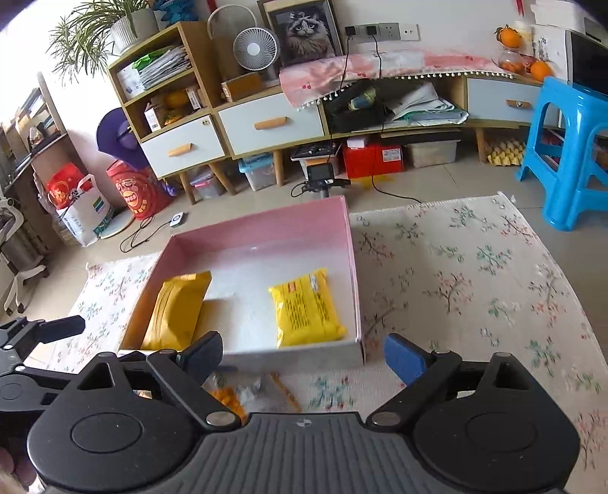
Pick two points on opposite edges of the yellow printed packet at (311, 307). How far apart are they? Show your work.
Physical span ≈ 5.5 cm
Opposite edges: (275, 312), (333, 304)
Span in the image = √((333 − 275)² + (312 − 304)²) = 59 px
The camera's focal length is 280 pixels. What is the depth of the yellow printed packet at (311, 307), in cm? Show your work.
Distance = focal length × physical span ÷ span in the image = 280 × 5.5 ÷ 59 = 26.1 cm
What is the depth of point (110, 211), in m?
1.450
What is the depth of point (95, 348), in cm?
32.5
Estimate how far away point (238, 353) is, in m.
0.213
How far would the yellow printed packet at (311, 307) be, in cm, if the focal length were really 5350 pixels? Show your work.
Distance = focal length × physical span ÷ span in the image = 5350 × 5.5 ÷ 59 = 498.7 cm
